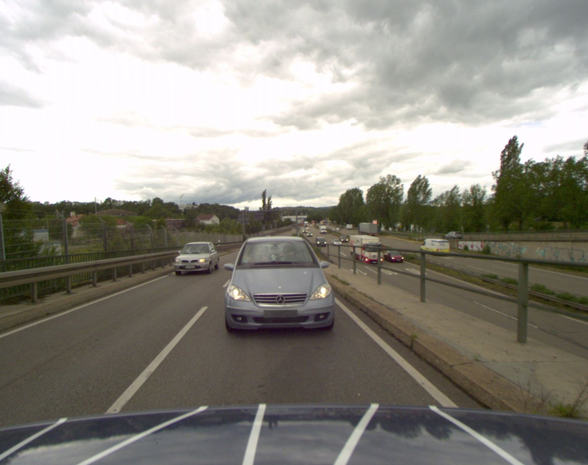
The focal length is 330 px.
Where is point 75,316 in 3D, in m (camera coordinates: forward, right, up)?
(7.03, -5.02, -1.90)

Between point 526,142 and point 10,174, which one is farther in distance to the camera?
point 526,142

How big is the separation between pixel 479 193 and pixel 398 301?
86975 mm

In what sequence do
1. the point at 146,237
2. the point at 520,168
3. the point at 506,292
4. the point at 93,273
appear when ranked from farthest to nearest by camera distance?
the point at 520,168, the point at 506,292, the point at 146,237, the point at 93,273

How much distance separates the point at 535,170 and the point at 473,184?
1124 inches

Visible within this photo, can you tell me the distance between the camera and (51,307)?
722 centimetres

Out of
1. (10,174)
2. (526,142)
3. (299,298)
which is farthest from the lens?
(526,142)

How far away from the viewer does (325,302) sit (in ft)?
17.1

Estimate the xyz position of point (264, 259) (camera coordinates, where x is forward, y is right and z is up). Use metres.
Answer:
(7.64, -0.75, -0.63)

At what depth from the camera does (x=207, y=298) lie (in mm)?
9034

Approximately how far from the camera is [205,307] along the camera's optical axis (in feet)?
25.9

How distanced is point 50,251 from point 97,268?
2.76m

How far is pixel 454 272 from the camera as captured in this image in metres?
36.9

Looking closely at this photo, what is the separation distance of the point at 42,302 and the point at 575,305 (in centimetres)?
2865

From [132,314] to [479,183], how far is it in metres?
90.6

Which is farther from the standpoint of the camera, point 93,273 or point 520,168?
point 520,168

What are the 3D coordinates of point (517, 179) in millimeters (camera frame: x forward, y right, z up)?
(61537, 37685, 9064)

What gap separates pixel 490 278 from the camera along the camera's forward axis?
31.5 m

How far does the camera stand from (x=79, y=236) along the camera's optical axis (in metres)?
10.3

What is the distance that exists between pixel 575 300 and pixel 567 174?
118 feet

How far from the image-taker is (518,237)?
59.4 meters

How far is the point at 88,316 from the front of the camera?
7022 mm

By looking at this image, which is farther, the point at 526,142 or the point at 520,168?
the point at 526,142
